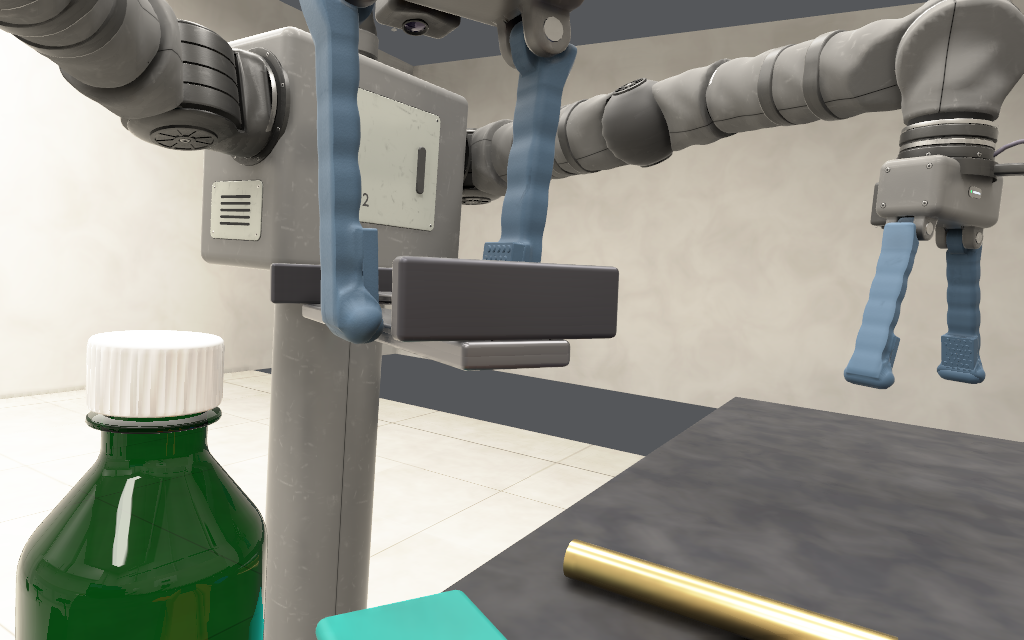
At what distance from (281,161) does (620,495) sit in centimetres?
51.2

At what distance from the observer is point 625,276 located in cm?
581.2

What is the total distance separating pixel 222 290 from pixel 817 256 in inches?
190.03

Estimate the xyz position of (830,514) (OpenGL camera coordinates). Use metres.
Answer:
(0.234, -0.143, -0.466)

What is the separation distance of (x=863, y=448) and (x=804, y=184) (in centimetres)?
492.5

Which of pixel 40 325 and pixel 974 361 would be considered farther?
pixel 40 325

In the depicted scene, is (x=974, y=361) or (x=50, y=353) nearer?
(x=974, y=361)

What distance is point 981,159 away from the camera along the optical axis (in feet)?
1.519

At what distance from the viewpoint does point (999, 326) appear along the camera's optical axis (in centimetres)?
443.3

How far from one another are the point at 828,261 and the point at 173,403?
5478 mm

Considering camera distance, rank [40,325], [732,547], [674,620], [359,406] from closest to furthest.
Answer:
[674,620], [732,547], [359,406], [40,325]

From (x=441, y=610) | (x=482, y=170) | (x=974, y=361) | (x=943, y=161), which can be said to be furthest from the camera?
(x=482, y=170)

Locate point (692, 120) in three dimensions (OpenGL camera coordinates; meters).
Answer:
(0.194, 0.215, -0.683)

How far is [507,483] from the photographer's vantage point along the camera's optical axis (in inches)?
123.23

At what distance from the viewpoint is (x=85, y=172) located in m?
4.280

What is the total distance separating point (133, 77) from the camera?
0.551 metres

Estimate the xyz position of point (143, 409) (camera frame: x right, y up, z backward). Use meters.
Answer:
(-0.080, -0.019, -0.137)

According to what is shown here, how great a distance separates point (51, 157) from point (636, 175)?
4.424 metres

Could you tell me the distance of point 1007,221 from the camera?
4.392 meters

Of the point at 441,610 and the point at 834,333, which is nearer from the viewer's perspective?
the point at 441,610

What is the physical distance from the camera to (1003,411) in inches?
174.64

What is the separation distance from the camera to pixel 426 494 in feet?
9.512

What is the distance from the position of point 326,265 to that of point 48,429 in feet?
13.443
